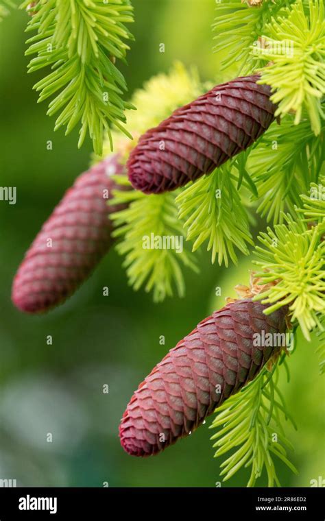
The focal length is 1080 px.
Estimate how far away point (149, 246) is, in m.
0.417
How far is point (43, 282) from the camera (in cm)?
37.6
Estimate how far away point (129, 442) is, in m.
0.283
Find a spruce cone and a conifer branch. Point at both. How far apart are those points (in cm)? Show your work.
Spruce cone: at (199, 376), depth ≈ 29.0 cm
Conifer branch: at (253, 430), depth ≈ 32.5 cm
Difference across the image ≈ 2.7 cm
Depth difference = 32.5 − 29.0 = 3.5 cm
Straight-line distance = √(difference across the image² + depth difference²) = √(2.7² + 3.5²) = 4.4 cm
